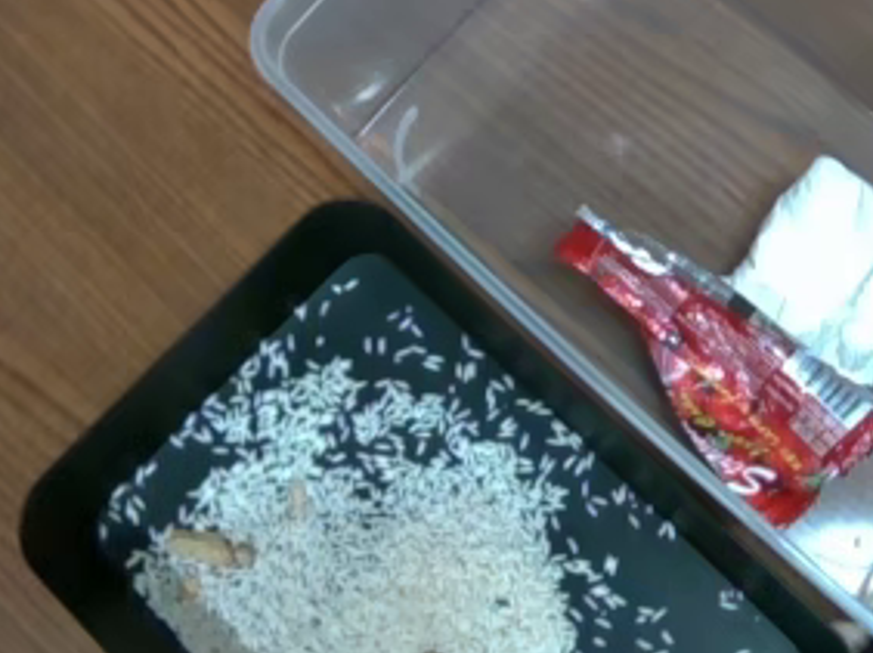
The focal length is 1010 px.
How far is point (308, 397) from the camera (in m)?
0.413
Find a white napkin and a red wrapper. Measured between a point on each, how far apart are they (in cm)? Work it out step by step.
White napkin: at (849, 273), depth ≈ 37.2 cm
Red wrapper: at (781, 422), depth ≈ 36.3 cm
Difference across the image ≈ 6.1 cm
Depth difference = 37.2 - 36.3 = 0.9 cm
Straight-line distance = sqrt(difference across the image^2 + depth difference^2) = sqrt(6.1^2 + 0.9^2) = 6.2 cm
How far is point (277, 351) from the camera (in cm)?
41.6
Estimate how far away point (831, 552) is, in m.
0.391
